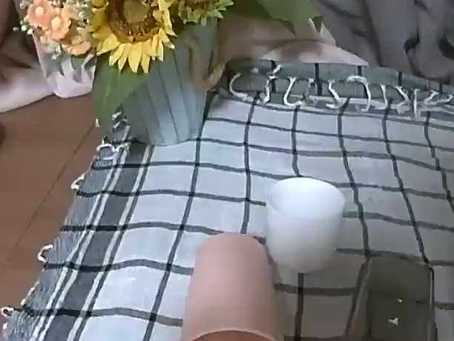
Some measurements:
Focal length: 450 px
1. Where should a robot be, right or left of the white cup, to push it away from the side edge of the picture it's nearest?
Right
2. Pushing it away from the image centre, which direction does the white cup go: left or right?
Right
